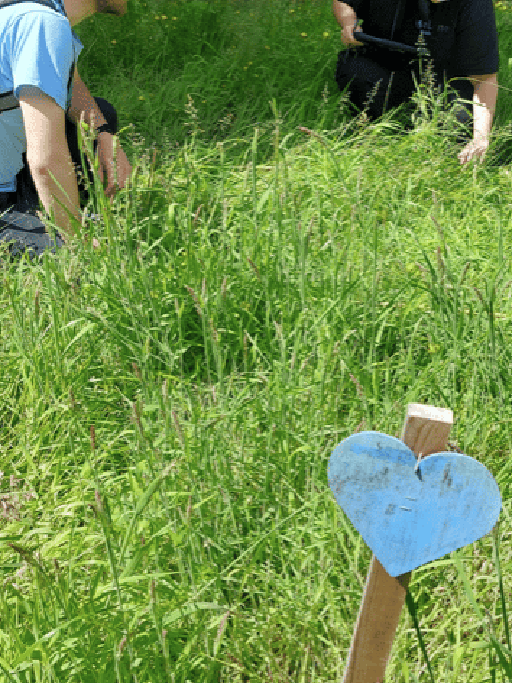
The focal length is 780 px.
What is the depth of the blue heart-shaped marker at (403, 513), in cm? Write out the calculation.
Edge pixels: (358, 532), (487, 468)
Real size parallel to the image plane: about 19.4 cm
Size in pixels = sqrt((487 - 358)^2 + (532 - 468)^2) = 144 px
Distance = focal length * real size / size in pixels = 780 * 19.4 / 144 = 105.1 cm
